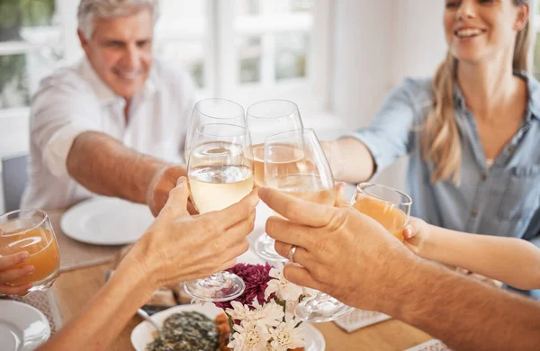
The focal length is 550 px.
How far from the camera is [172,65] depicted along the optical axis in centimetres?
260

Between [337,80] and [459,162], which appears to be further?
[337,80]

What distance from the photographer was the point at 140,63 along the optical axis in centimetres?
222

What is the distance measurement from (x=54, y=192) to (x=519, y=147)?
179cm

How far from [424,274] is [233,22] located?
256cm

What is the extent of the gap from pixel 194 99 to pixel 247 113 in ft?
5.64

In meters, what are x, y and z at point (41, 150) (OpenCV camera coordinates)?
(-0.88, -0.10, 2.11)

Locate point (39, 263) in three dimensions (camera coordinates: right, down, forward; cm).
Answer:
(-46, 18, 109)

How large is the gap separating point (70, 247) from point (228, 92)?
1.93 m

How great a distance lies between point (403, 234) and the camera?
108cm

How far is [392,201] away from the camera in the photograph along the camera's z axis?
1.08 meters

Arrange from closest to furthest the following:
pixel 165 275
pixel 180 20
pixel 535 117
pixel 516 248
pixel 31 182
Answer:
pixel 165 275 → pixel 516 248 → pixel 535 117 → pixel 31 182 → pixel 180 20

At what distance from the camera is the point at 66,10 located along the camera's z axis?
2830 millimetres

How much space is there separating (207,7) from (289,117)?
237 centimetres

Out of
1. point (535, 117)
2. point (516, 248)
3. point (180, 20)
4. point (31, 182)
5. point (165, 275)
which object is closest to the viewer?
point (165, 275)

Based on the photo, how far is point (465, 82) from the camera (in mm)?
2010

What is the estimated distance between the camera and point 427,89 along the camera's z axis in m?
2.09

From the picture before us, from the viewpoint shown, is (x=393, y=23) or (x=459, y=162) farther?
(x=393, y=23)

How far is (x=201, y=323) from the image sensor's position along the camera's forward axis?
1.15 metres

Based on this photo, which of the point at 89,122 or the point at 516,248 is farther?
the point at 89,122

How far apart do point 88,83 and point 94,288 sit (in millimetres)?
1147

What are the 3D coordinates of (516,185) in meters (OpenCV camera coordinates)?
(0.85, 0.04, 1.88)

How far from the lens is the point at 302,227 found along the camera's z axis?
2.91ft
